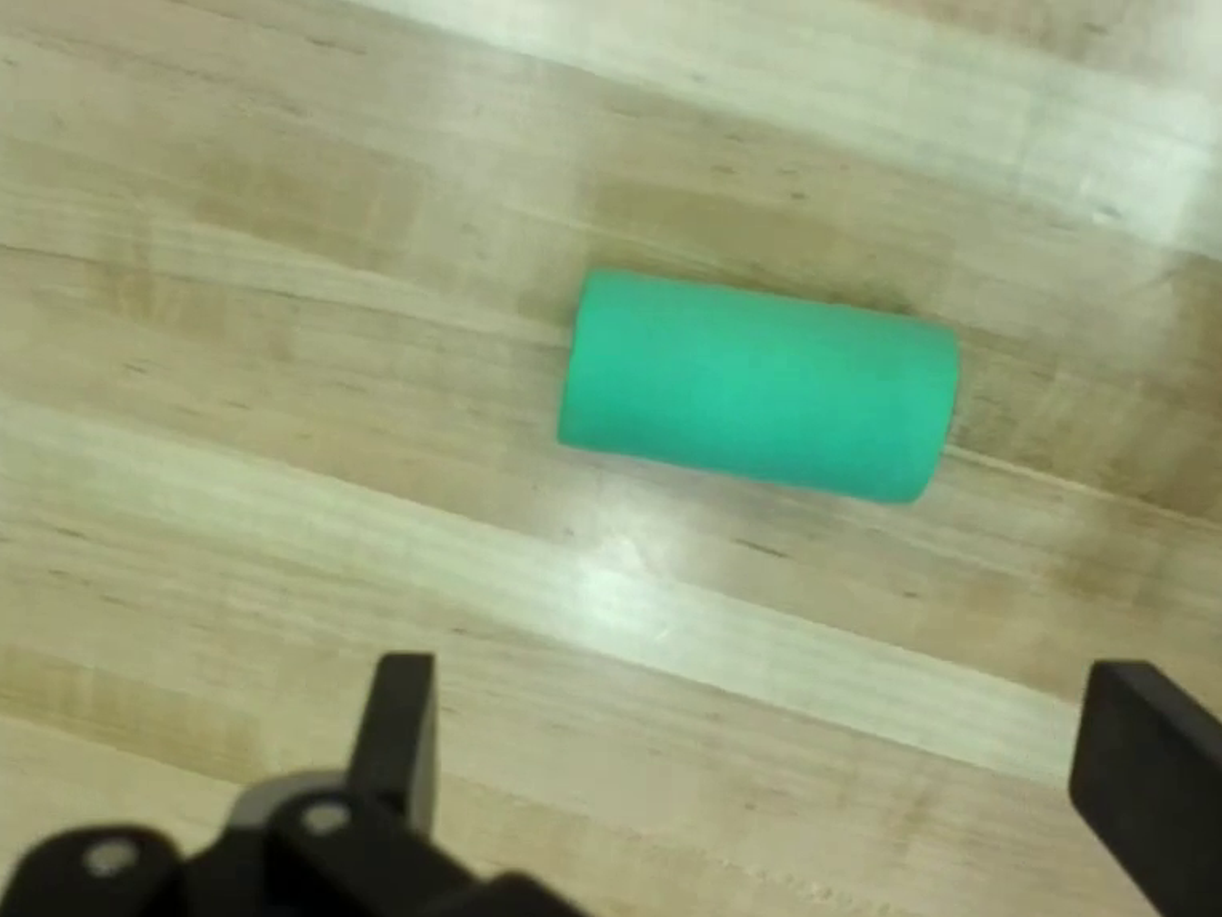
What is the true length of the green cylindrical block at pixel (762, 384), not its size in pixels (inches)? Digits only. 2.9
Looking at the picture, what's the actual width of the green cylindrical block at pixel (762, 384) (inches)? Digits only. 1.4
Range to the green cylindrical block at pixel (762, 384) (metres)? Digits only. 0.225
